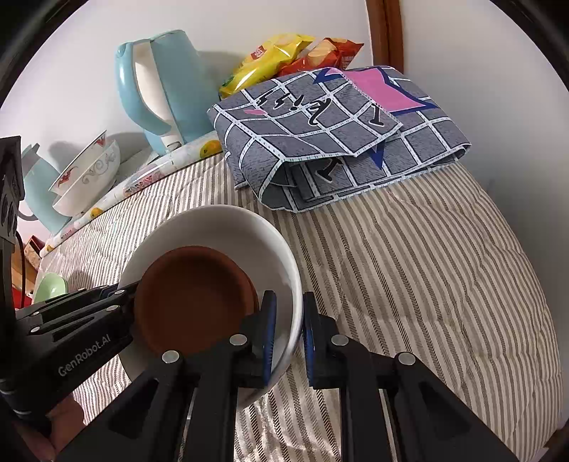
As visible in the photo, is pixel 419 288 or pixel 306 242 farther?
pixel 306 242

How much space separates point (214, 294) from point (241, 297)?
0.018 meters

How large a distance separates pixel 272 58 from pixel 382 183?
0.259 m

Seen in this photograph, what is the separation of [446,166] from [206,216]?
9.91 inches

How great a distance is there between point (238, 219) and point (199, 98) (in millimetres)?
259

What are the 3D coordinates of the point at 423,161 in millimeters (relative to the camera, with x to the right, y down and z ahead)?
(137, -82, 183)

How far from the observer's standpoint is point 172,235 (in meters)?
0.134

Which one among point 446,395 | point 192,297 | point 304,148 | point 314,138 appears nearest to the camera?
point 446,395

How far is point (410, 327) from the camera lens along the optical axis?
0.125 metres

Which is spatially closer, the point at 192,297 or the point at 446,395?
the point at 446,395

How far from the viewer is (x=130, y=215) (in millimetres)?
252

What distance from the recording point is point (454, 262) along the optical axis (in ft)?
0.458

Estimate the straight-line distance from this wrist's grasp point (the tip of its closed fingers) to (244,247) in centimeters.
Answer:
4.4

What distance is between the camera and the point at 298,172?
0.194m

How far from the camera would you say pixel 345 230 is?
17.5 centimetres

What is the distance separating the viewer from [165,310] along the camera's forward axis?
0.361 feet

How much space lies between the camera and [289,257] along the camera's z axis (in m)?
0.104

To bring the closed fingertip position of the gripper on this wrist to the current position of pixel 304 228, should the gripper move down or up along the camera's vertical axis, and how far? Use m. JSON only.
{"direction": "up", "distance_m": 0.048}

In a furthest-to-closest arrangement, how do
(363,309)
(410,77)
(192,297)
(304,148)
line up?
(410,77) > (304,148) > (363,309) > (192,297)

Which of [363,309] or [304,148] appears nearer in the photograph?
[363,309]

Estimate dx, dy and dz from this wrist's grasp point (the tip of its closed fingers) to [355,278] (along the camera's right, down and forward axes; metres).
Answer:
(0.047, -0.010, 0.023)

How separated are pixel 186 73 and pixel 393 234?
0.337 m

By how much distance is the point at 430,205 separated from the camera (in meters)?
0.174

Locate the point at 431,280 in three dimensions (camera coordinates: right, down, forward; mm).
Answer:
(106, 29, 137)

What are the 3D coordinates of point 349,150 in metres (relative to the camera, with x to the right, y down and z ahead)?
(0.056, -0.086, 0.188)

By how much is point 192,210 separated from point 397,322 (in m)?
0.155

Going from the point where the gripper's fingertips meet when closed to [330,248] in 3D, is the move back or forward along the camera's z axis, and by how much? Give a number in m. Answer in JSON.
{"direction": "forward", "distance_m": 0.039}
